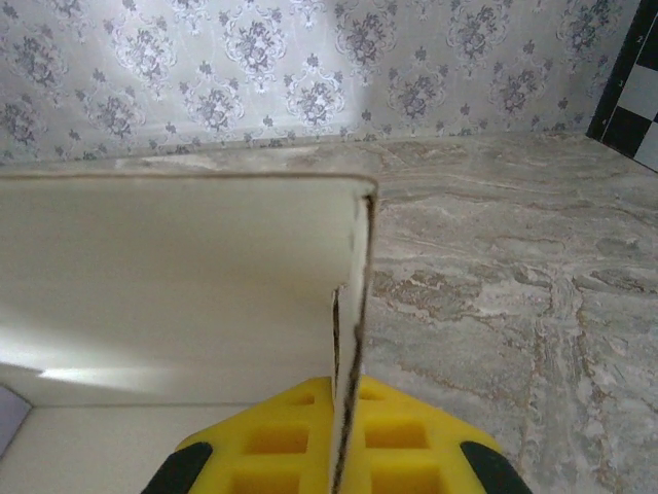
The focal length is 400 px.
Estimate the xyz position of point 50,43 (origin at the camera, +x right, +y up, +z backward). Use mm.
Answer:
(-286, 209, -407)

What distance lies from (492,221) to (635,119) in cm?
19.4

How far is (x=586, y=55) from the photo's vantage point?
17.01 inches

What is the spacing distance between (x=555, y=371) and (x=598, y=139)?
0.311 m

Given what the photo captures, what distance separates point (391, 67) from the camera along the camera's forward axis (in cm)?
43.5

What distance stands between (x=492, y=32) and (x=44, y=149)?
20.91 inches

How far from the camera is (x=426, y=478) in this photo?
0.059 meters

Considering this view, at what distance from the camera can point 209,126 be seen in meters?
0.472

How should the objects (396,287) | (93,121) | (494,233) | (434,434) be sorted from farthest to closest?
(93,121), (494,233), (396,287), (434,434)

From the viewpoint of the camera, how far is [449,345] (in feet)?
0.834

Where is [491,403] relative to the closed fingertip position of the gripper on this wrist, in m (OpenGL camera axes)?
(0.090, -0.053, -0.131)

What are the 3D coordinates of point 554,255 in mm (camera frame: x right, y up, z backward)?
(173, -6, -308)

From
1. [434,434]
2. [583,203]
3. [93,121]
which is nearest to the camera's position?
[434,434]

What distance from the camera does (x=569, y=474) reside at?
19.6cm

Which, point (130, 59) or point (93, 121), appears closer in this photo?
point (130, 59)

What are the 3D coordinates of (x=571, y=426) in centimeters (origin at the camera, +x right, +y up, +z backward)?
(12.9, -9.6, -21.3)

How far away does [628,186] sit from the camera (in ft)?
1.206

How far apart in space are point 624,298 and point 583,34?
0.998ft

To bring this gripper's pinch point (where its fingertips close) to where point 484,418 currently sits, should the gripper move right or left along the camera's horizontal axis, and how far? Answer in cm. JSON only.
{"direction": "right", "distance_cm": 8.4}

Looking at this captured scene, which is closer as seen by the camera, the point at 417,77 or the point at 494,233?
the point at 494,233

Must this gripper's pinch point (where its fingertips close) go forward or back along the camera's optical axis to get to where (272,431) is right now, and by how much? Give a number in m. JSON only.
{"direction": "back", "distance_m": 0.022}

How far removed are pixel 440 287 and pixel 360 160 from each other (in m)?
0.188

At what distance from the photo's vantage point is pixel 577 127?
489 millimetres

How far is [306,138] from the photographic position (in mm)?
485

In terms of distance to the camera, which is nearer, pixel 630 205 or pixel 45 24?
pixel 630 205

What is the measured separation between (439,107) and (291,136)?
0.177 metres

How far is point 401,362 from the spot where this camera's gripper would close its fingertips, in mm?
164
